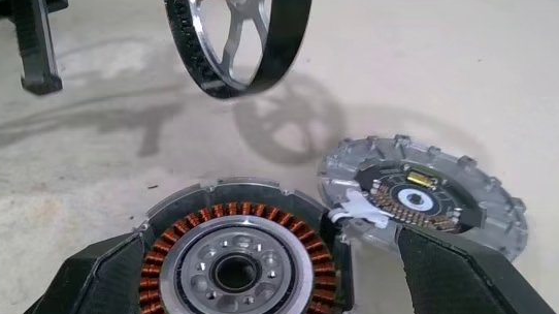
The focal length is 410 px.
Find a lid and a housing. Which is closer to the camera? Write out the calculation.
Lid: pixel (422, 199), depth ~ 15.7 cm
Housing: pixel (237, 275), depth ~ 13.4 cm
Comparison: 13.4 < 15.7
Closer to the camera: housing
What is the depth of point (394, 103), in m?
0.225
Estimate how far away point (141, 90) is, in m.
0.243
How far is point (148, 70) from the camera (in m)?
0.256
